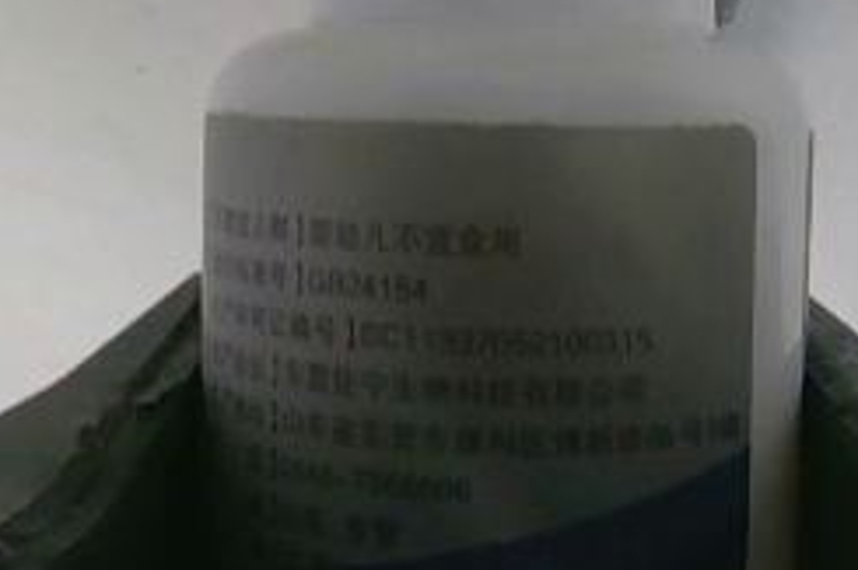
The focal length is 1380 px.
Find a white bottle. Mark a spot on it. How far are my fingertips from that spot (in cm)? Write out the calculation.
Where the fingertips would meet: pixel (503, 292), depth ≈ 14.9 cm
White bottle: pixel (506, 201), depth ≈ 9.4 cm
Forward = object depth − fingertip depth = 9.4 − 14.9 = -5.5 cm
Right of the fingertips ≈ 0.0 cm
Down from the fingertips ≈ -1.3 cm
Total distance = √(forward² + right² + down²) = √((-5.5)² + 0.0² + (-1.3)²) = 5.7 cm
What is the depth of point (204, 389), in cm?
10.9
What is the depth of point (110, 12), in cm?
21.5
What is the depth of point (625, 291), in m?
0.095
